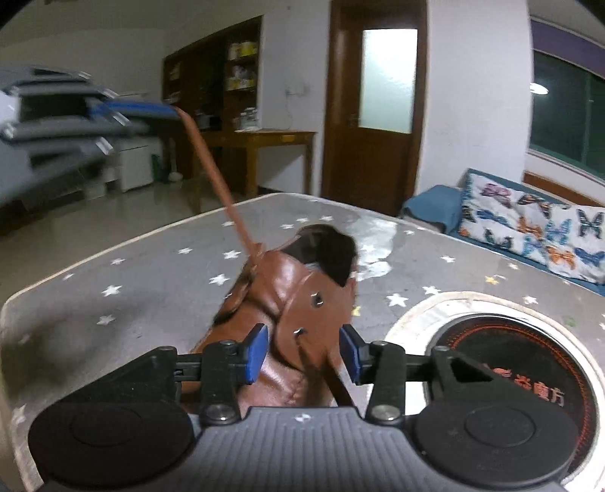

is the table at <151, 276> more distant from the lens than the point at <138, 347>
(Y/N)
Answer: Y
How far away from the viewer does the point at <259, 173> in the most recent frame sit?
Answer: 287 centimeters
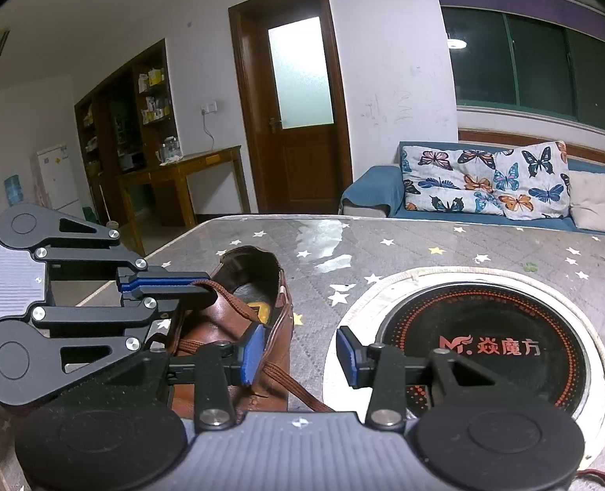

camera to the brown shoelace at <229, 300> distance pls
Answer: 18 centimeters
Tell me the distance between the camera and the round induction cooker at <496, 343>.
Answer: 23 centimeters
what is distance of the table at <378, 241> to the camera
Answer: 48 centimeters
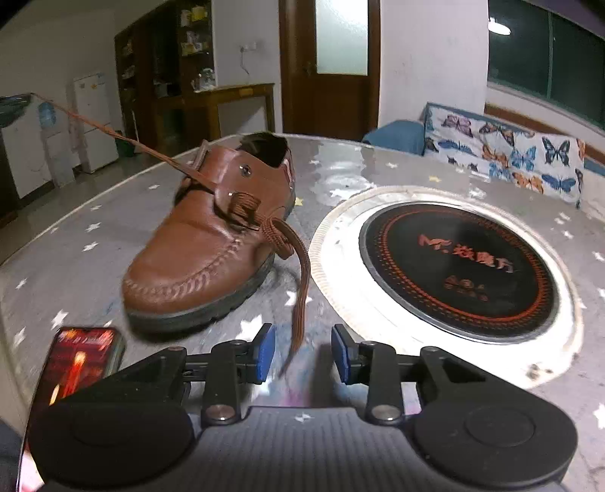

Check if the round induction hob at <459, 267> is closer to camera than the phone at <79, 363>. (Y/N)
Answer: N
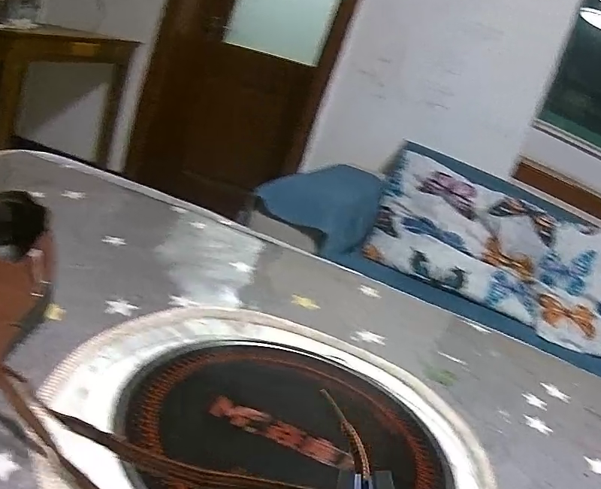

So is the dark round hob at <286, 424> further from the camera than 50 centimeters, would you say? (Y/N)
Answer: N
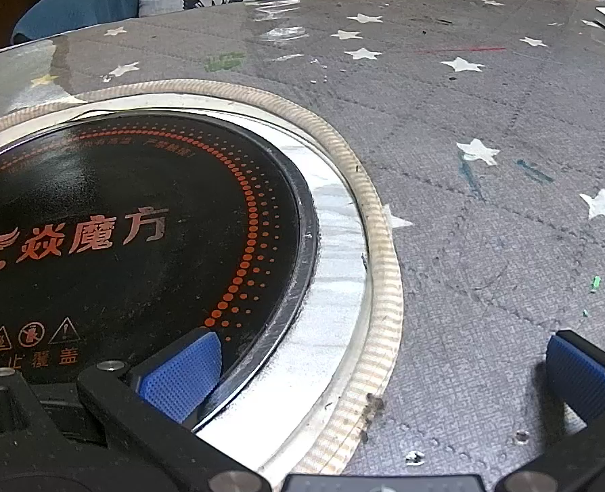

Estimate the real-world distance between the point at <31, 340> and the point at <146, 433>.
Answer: 13 centimeters
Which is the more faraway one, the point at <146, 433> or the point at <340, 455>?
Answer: the point at <340, 455>
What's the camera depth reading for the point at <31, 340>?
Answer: 17 centimeters
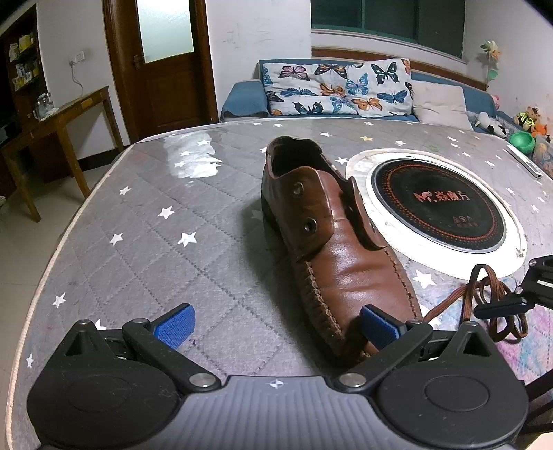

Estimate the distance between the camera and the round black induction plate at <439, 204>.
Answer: 32 centimeters
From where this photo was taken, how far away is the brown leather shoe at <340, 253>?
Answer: 18 centimeters
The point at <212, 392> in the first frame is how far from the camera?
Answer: 6 centimeters
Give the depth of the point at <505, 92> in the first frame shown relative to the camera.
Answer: 126 centimeters
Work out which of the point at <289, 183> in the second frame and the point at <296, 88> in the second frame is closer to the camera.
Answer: the point at <296, 88> in the second frame
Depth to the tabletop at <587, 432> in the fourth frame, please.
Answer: 47 centimeters
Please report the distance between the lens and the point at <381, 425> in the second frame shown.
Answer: 5 centimeters
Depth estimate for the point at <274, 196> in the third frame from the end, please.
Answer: 147 centimeters
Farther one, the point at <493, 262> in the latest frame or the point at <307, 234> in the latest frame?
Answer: the point at <493, 262> in the latest frame
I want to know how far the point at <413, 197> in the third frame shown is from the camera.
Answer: 37 centimeters
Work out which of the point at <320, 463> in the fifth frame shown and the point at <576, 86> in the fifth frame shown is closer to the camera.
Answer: the point at <320, 463> in the fifth frame shown
